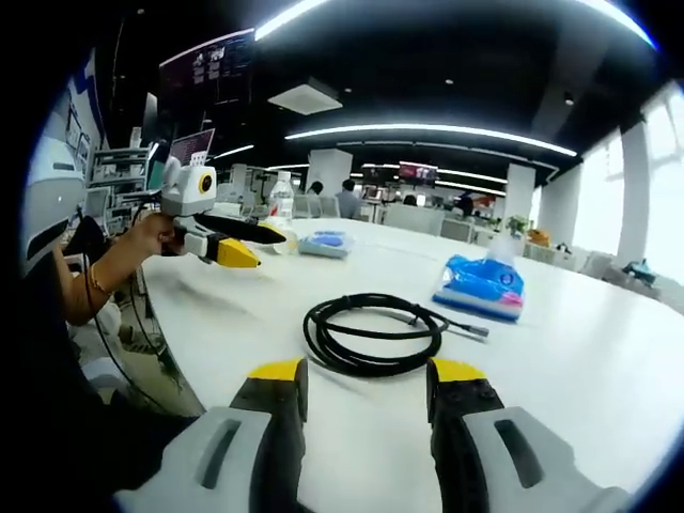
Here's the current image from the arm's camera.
**Question:** I'm trying to figure out if the blue tissue pack at pixel column 479, row 285 or point column 355, row 357 is closer to the camera. Which?
**Answer:** point column 355, row 357

**Question:** what is distance of point column 503, row 311 to the camera
(in mm) No need to be exact.
**Answer:** approx. 274 mm

**Question:** At what distance from the camera does point column 385, row 444 appear? (in mm) No need to be exact.
**Answer:** approx. 103 mm

**Question:** What's the as-the-crow-flies distance from the blue tissue pack at pixel column 479, row 285 to point column 226, row 167? (in mm) No need to be exact.
**Answer:** approx. 6306 mm

**Question:** Tell me how far into the scene point column 335, row 184 sits, measured from the camera. (in mm) No need to be exact.
**Answer:** approx. 5353 mm

